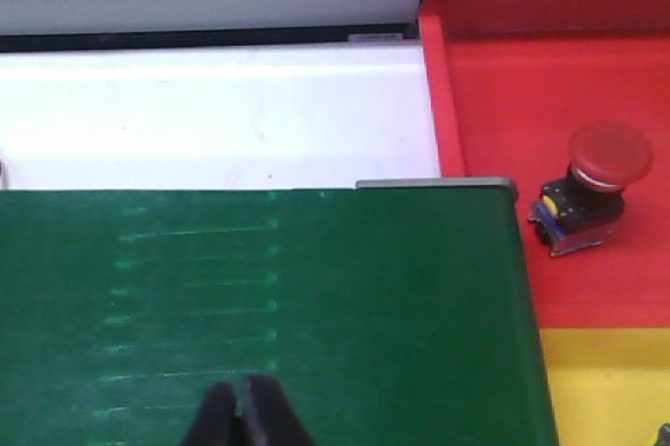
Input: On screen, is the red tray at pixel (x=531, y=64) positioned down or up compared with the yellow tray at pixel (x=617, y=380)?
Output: up
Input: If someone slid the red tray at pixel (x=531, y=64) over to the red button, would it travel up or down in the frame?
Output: down
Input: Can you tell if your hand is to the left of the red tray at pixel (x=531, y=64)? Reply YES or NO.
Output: YES
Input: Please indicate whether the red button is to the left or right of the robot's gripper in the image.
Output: right
